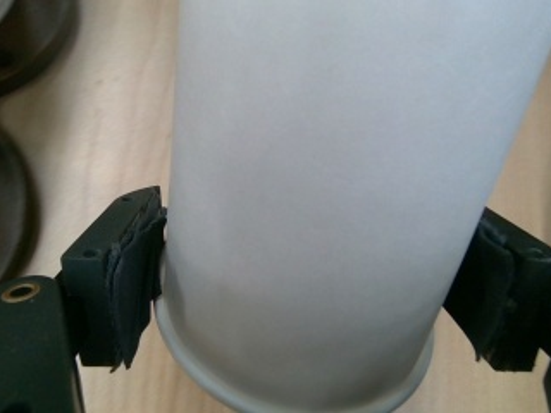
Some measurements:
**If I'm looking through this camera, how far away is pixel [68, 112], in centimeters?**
16.4 centimeters

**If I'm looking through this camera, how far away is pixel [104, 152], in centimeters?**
16.4 centimeters

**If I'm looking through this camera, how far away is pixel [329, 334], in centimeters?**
6.7 centimeters

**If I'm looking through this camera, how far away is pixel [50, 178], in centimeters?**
15.6 centimeters

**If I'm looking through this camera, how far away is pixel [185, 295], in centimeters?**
7.8 centimeters

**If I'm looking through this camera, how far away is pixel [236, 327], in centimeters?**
7.1 centimeters

